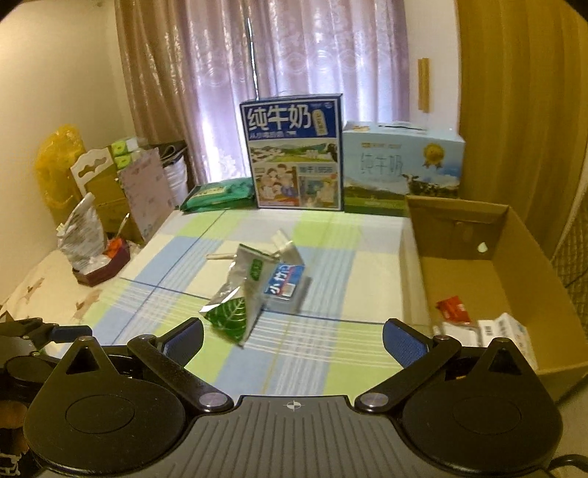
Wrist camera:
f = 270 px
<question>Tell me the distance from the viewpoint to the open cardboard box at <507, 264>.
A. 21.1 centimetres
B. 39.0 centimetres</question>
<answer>B</answer>
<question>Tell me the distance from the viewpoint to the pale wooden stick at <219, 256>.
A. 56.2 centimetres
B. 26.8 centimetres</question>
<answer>A</answer>
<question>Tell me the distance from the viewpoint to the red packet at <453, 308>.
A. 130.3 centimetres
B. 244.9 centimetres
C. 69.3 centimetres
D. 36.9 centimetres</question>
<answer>D</answer>
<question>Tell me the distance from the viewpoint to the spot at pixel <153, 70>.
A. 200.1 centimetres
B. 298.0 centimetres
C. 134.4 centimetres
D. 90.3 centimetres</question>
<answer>C</answer>
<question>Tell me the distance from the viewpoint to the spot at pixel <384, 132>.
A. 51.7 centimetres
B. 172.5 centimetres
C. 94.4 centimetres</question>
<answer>A</answer>
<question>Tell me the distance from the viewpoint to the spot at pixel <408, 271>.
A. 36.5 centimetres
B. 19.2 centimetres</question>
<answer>A</answer>
